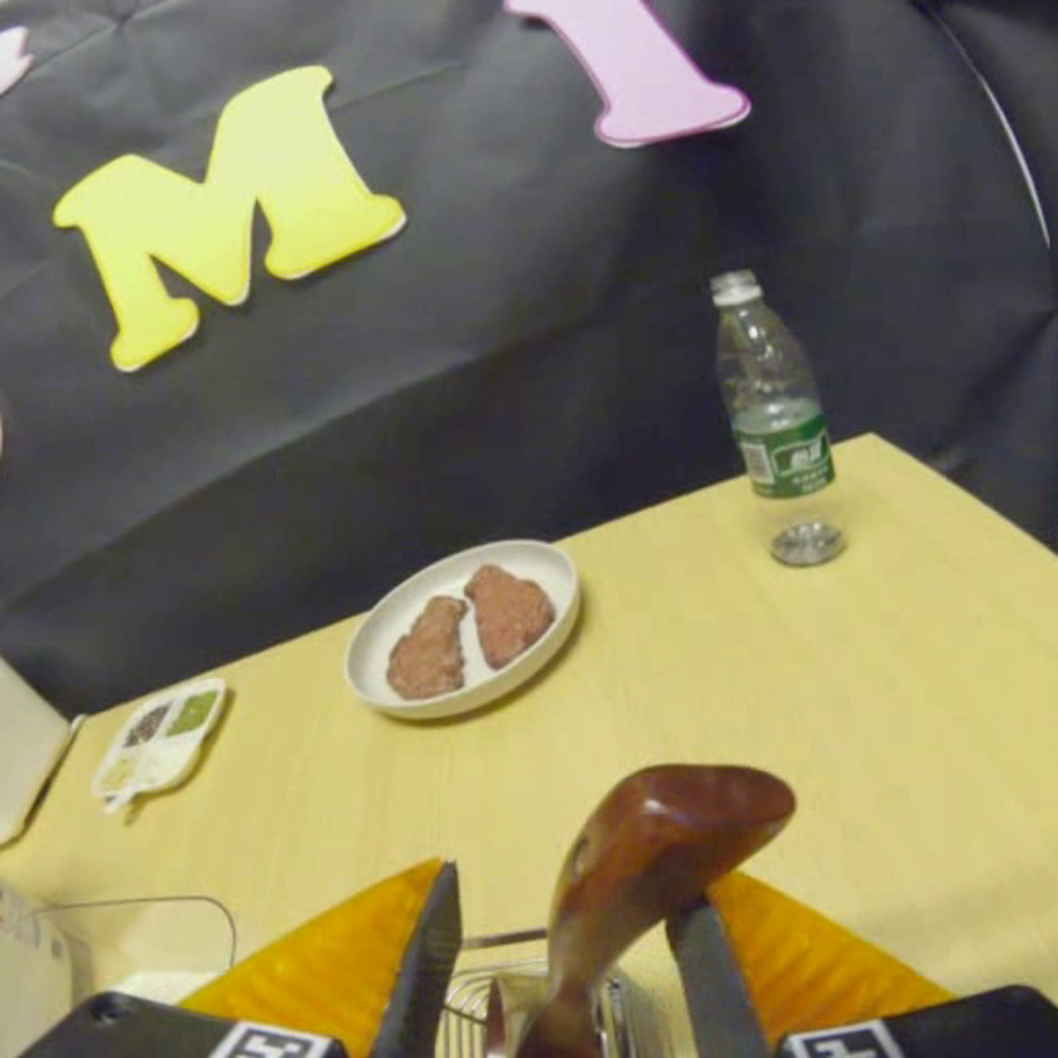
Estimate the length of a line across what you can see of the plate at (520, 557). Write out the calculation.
Real size ~ 19.9 cm
Opposite edges: (351, 688), (576, 575)
Size in pixels = sqrt((576 - 351)**2 + (688 - 575)**2) = 252 px
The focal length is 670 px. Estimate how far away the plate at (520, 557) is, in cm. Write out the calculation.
Distance from the camera = focal length * real size / size in pixels = 670 * 19.9 / 252 = 52.9 cm
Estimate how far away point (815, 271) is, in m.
0.584
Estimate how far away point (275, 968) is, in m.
0.091
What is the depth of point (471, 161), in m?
0.507
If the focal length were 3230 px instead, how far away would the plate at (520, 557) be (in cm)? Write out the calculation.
Distance from the camera = focal length * real size / size in pixels = 3230 * 19.9 / 252 = 255.1 cm
